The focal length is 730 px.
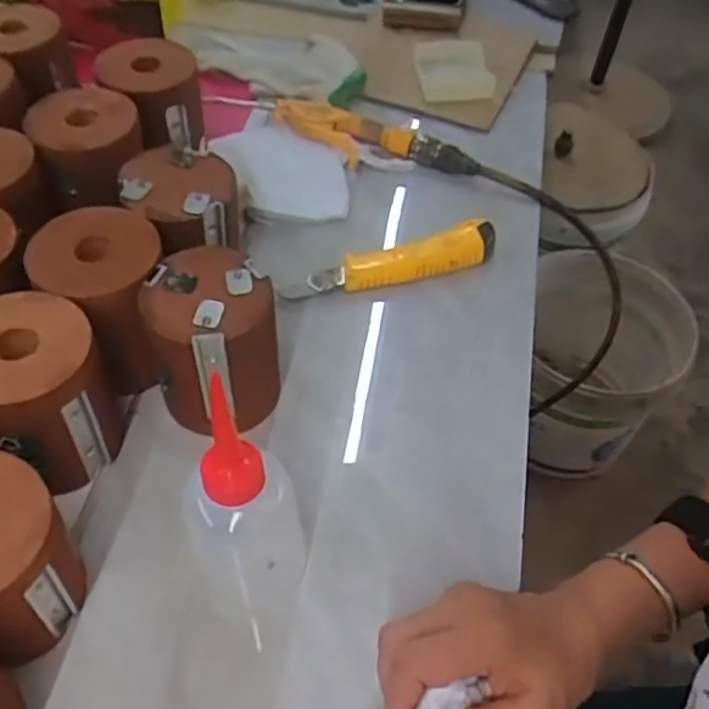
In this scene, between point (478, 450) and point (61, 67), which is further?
point (61, 67)

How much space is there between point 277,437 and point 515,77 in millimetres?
520

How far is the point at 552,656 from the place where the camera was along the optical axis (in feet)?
1.141

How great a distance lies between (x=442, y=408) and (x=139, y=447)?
8.24 inches

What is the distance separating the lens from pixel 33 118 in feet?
1.737

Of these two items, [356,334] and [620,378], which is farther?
[620,378]

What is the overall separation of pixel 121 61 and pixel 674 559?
52.6 centimetres

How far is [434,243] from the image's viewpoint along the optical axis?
0.583 meters

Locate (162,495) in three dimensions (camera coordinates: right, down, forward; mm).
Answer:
(-120, 88, 459)

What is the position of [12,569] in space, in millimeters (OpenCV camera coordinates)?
(-151, 95, 324)

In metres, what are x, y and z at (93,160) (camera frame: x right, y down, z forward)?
(-0.185, -0.137, 0.517)

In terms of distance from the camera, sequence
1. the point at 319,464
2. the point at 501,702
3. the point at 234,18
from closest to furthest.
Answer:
the point at 501,702 → the point at 319,464 → the point at 234,18

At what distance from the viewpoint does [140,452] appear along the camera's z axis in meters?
0.483

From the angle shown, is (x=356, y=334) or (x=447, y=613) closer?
(x=447, y=613)

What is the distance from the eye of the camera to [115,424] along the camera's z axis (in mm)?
465

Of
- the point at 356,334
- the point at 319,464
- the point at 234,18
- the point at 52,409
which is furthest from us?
the point at 234,18

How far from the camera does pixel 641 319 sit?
1.334 meters

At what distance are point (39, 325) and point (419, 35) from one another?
1.907 feet

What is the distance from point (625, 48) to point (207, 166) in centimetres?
191.1

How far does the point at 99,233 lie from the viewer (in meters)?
0.465

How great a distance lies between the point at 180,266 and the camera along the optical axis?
44.7cm

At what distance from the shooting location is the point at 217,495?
13.49 inches

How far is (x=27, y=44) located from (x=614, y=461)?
111.9cm
